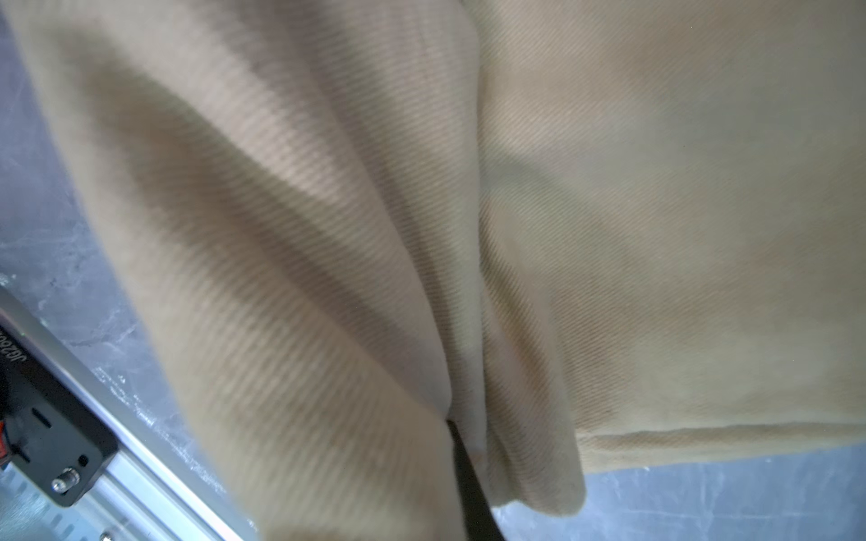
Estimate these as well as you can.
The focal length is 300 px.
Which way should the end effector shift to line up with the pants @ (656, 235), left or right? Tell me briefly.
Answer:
Right, judging by the image.
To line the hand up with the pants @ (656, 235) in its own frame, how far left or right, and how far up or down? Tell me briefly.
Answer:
Move the gripper 3.0 inches right and 2.0 inches up.
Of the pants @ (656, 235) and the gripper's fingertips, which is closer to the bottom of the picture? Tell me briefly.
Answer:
The gripper's fingertips are nearer the bottom of the picture than the pants @ (656, 235).
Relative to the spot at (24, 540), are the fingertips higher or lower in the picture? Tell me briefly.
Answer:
In the picture, the fingertips appear higher than the spot at (24, 540).
